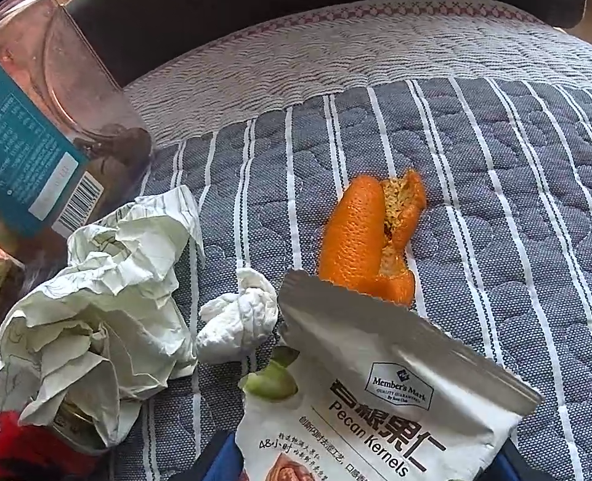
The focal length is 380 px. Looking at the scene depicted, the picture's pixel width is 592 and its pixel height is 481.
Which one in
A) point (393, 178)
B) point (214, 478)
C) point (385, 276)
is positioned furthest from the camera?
point (393, 178)

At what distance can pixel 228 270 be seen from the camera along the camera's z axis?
0.496 ft

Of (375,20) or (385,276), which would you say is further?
(375,20)

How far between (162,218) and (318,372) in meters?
0.072

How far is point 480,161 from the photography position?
15.0 cm

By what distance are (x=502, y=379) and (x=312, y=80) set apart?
189 millimetres

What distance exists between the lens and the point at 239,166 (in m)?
0.184

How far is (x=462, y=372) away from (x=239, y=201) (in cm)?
11.8

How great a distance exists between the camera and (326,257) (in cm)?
12.7

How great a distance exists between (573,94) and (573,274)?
12.4 centimetres

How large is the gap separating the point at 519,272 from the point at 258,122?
0.485ft

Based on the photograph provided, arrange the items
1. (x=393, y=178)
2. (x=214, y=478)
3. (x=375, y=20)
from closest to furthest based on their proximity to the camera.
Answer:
(x=214, y=478) → (x=393, y=178) → (x=375, y=20)

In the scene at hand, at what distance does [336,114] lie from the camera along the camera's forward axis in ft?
0.600

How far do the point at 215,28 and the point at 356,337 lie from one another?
0.316 meters

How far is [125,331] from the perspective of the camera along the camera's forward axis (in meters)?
0.107

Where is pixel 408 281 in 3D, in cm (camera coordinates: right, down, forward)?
(3.4, 1.2, 11.3)

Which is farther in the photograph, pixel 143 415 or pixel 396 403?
pixel 143 415

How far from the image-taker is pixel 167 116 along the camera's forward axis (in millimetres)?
239

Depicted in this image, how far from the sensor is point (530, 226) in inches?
5.17

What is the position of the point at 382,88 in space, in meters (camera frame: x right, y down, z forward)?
(0.041, -0.082, 0.186)

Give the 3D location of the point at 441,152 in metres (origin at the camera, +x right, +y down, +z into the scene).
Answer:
(0.062, -0.041, 0.157)

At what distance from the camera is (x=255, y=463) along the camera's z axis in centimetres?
9.6

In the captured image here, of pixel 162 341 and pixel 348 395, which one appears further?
pixel 162 341
